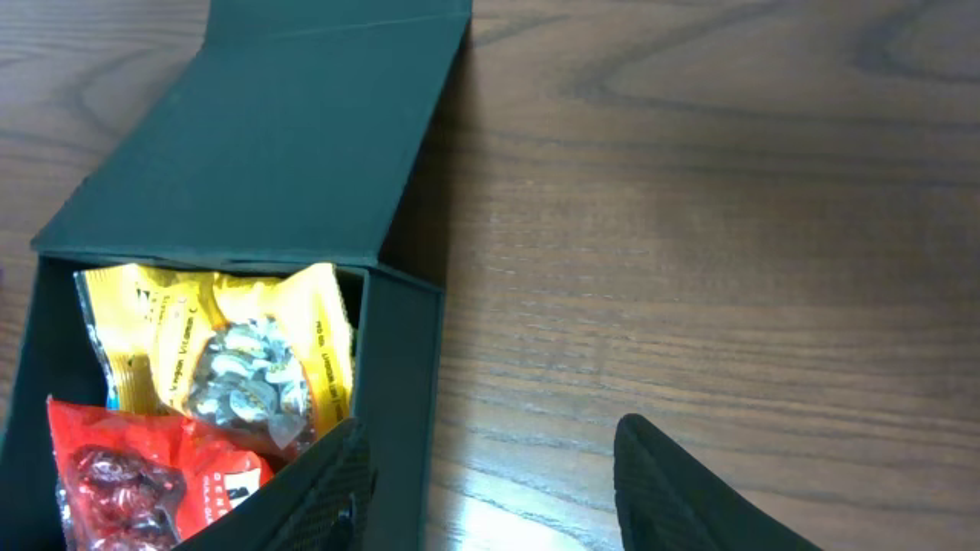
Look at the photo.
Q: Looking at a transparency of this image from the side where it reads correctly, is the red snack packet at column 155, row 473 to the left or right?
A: left
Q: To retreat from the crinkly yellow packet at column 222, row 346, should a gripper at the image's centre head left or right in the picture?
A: right
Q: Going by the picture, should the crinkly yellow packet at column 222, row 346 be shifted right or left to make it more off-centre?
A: left
